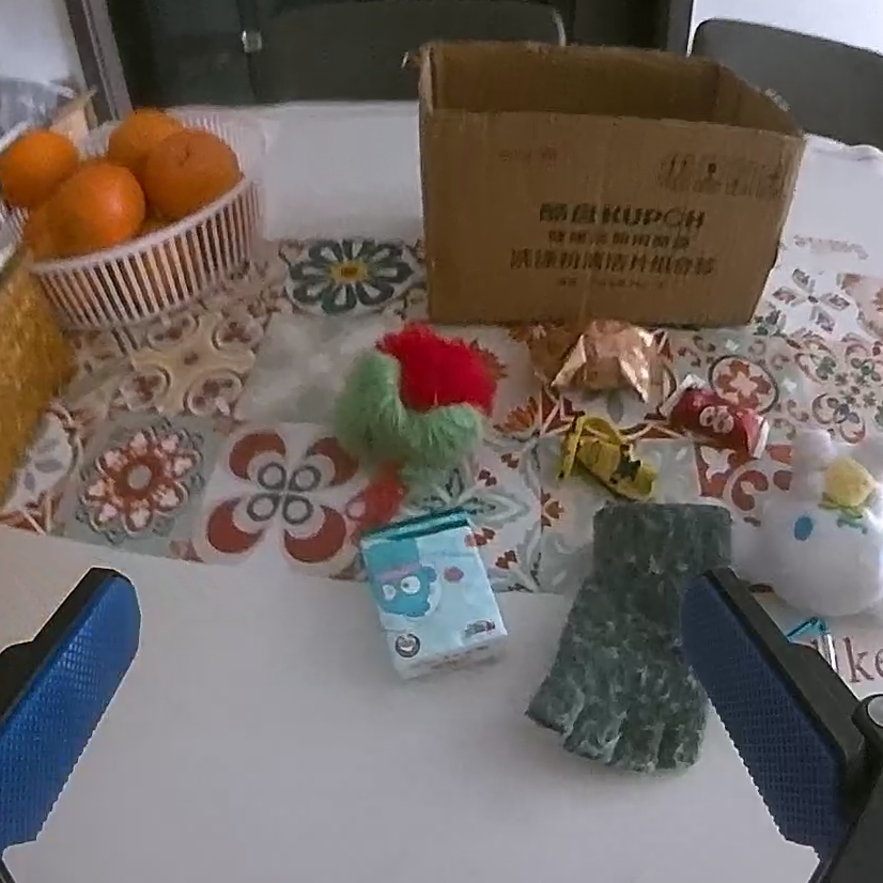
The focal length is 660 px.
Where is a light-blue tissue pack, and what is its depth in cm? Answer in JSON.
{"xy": [431, 589], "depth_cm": 28.4}
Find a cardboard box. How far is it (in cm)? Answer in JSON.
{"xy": [628, 184], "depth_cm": 35.5}
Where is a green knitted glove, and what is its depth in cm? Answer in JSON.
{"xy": [621, 696], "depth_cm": 24.4}
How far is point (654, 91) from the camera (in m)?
0.447
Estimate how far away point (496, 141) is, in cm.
34.3
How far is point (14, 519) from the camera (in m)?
0.350
